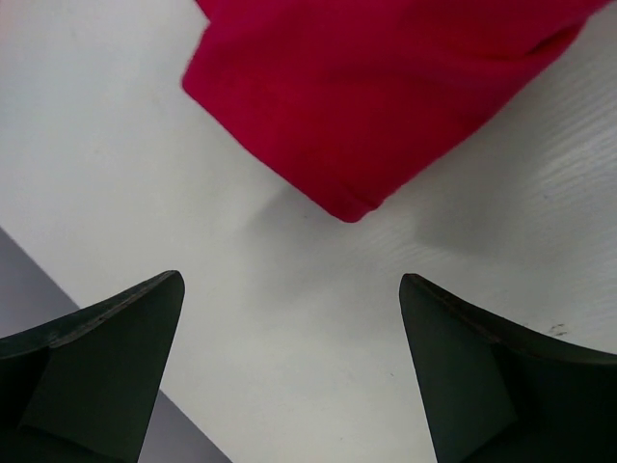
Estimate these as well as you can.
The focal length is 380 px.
Operator: What distance separates the surface at x=270, y=421 from the surface at x=362, y=421 (centimetres)? Leave out the unit.
Robot: 7.6
Operator: Depth to the surface at x=345, y=195, please. (Unit: centimetres) Leave out the unit.
Robot: 14.1
Operator: Looking at this photo, what's the depth of the surface at x=362, y=421 (centimetres)? Leave out the unit.
Robot: 23.5
Operator: Work out how far the surface at x=162, y=334 is from the camera's viewpoint. (Unit: centimetres) Leave out the unit.
Robot: 13.1
Operator: What's the length of the vector from the surface at x=345, y=195 to the surface at x=162, y=334 (centimetres)? Leave out the unit.
Robot: 8.2
Operator: How far apart, point to point, are the surface at x=387, y=195 and the surface at x=348, y=205 (centimetres)? Leave out the unit.
Robot: 1.5
